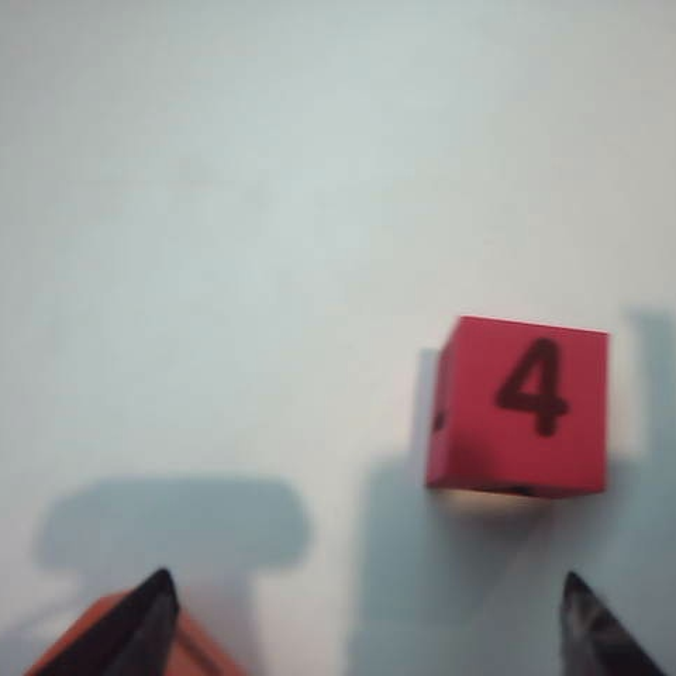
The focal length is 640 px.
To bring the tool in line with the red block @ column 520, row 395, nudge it right.
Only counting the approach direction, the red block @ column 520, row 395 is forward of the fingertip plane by 100mm.
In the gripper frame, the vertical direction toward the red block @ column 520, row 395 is down.
